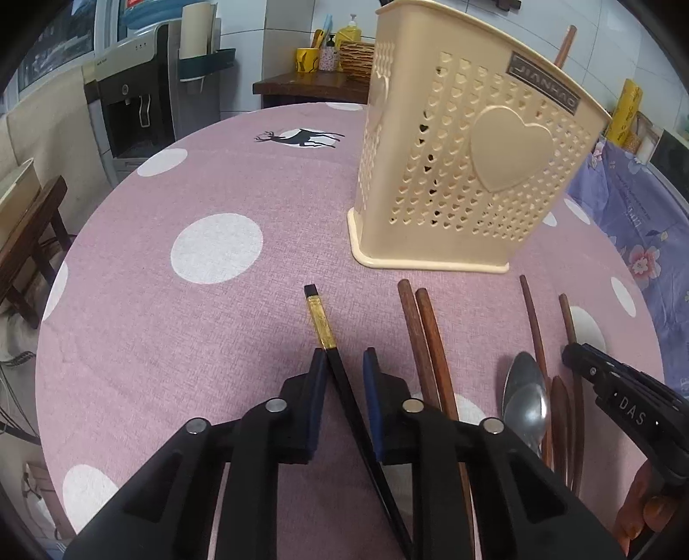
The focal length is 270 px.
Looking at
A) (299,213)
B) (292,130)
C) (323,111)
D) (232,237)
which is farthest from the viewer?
(323,111)

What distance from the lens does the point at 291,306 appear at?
5.89 inches

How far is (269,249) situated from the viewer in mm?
173

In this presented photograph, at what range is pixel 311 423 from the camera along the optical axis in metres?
0.071

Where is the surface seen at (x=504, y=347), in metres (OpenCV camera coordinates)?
(0.105, 0.038, 0.150)

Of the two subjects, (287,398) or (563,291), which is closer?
(287,398)

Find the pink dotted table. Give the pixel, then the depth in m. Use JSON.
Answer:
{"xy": [172, 323], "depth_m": 0.130}

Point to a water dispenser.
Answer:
(134, 99)

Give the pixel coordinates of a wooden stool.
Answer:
(30, 233)

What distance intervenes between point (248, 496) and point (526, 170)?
179 millimetres

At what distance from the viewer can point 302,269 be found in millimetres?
167

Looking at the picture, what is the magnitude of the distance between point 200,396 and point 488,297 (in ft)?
0.639

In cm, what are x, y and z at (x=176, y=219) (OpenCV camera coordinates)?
(-14.0, -5.8, 18.2)

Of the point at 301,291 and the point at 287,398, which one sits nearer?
the point at 287,398

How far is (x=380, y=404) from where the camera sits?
79mm

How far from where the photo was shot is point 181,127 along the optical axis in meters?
0.555

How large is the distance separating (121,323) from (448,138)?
212 millimetres

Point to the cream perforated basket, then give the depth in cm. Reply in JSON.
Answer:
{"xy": [465, 172], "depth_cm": 11.8}

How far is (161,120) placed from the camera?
475 mm

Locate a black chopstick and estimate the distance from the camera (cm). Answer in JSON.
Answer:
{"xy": [321, 321], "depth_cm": 14.4}

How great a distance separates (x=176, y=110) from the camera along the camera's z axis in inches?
19.53

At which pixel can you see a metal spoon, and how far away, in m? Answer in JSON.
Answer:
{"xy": [526, 396], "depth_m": 0.112}

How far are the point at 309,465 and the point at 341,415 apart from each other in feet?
0.096
